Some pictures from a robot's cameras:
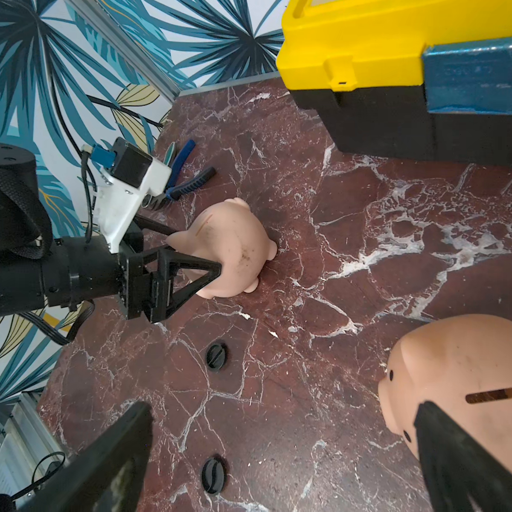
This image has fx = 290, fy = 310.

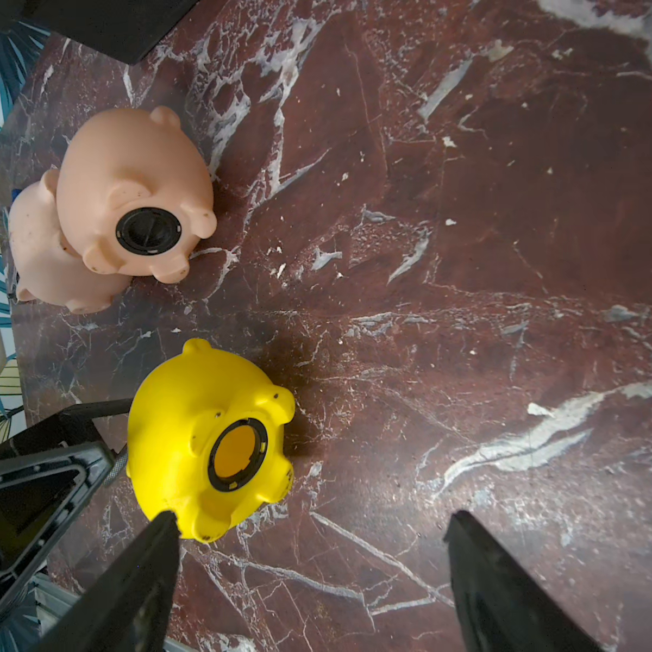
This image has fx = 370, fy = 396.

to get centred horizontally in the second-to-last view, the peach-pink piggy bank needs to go left.
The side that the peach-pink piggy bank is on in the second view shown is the left.
